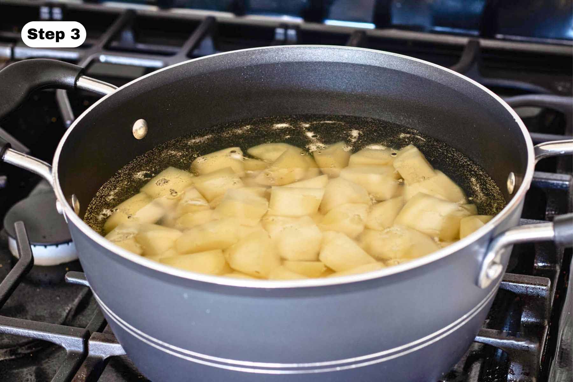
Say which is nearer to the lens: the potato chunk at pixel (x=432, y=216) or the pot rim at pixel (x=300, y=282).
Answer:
The pot rim
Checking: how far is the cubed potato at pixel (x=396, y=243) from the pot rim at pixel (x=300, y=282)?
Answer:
Approx. 11.9 cm
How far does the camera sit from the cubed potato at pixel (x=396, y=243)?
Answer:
Approx. 54.5 cm
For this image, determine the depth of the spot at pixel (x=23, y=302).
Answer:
Approx. 68.4 cm
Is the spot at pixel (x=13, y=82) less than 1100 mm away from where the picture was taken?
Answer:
Yes
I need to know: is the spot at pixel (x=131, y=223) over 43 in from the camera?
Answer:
No
